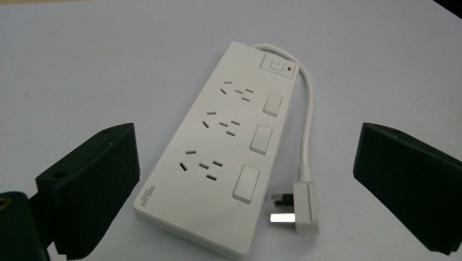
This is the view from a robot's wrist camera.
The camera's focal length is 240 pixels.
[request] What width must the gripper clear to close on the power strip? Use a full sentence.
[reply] To fit around the power strip, the fingers should spread 84 mm.
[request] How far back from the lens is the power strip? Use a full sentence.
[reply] The depth of the power strip is 189 mm.
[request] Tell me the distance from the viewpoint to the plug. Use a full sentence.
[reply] The camera is separated from the plug by 169 mm.
